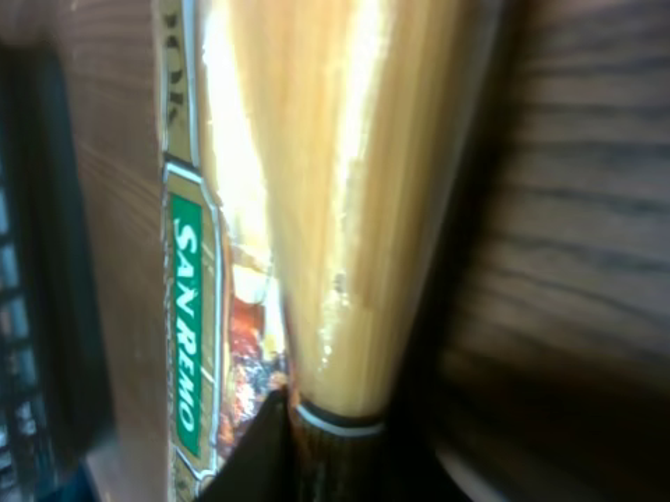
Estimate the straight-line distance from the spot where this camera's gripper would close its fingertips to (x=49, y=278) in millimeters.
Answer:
309

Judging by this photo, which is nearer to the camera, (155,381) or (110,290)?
(155,381)

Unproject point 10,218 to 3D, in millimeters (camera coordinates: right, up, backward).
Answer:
(-217, 22, -304)

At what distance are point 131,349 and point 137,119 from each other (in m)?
0.144

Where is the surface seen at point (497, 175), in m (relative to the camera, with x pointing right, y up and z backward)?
(0.028, 0.013, -0.078)

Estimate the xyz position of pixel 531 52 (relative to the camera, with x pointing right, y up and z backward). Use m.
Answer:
(0.031, 0.031, -0.070)

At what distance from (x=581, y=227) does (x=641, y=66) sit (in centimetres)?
2.4

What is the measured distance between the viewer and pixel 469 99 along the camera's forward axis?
6.9 cm

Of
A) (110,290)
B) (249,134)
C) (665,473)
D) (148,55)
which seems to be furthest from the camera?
(110,290)

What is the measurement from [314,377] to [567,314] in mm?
42

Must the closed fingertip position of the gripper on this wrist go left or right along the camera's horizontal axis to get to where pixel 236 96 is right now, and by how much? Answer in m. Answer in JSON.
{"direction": "left", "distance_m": 0.020}

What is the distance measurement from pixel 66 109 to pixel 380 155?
12.29 inches

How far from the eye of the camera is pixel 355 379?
72 mm

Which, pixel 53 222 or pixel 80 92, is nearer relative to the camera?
pixel 80 92

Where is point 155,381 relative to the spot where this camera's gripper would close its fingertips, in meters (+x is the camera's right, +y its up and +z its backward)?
(-0.101, -0.038, -0.157)

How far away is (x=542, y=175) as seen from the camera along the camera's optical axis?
7.3 centimetres

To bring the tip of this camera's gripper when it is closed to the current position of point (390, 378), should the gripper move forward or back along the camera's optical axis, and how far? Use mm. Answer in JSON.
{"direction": "back", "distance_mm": 21}

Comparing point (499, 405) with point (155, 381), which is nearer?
point (499, 405)

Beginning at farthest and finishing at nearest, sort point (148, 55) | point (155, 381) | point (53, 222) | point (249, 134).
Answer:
1. point (53, 222)
2. point (155, 381)
3. point (148, 55)
4. point (249, 134)

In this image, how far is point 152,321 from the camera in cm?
23.7

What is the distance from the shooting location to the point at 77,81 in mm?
270

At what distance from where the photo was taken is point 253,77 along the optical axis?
3.14 inches

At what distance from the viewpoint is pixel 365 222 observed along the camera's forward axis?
0.068 meters

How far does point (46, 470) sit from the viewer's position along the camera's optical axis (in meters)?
0.340

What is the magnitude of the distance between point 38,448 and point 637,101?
0.411 m

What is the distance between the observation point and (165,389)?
24.3cm
